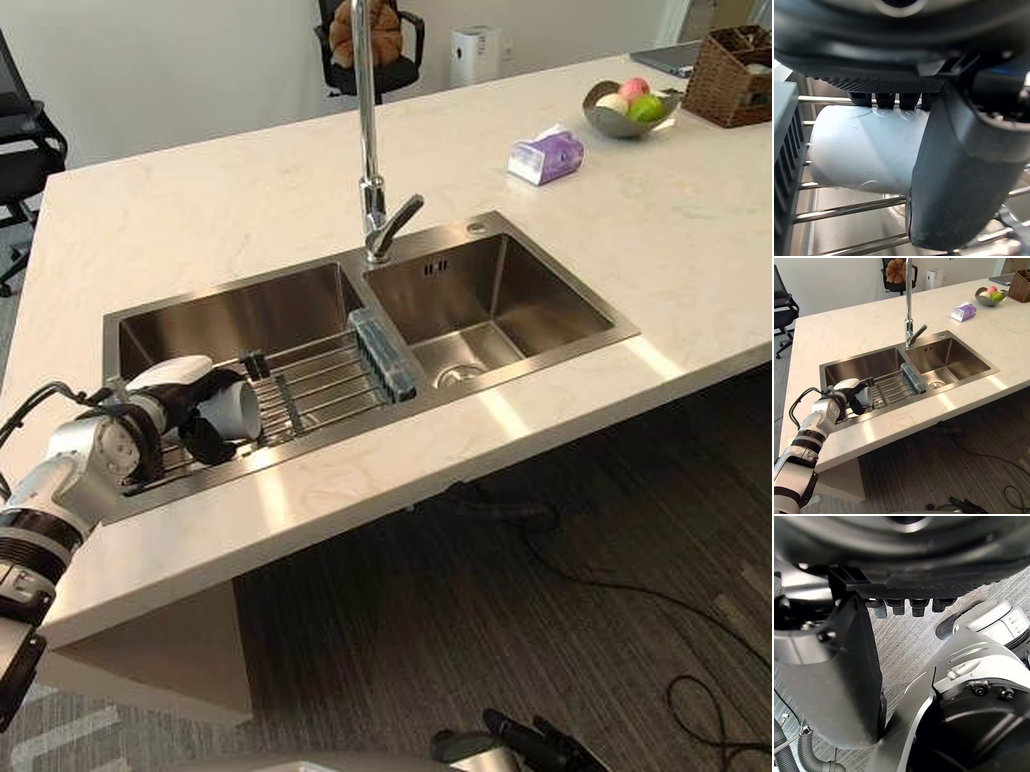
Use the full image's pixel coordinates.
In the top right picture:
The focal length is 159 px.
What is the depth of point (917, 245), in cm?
8.1
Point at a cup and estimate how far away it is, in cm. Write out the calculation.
Pixel: (860, 148)
Edge pixels: (863, 191), (871, 111)
Span in pixels = √((871 − 863)² + (191 − 111)²) = 80 px
True span ≈ 5.0 cm
Depth = focal length × true span / span in pixels = 159 × 5.0 / 80 = 9.9 cm
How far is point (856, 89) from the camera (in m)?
0.083
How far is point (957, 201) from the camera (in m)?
0.063
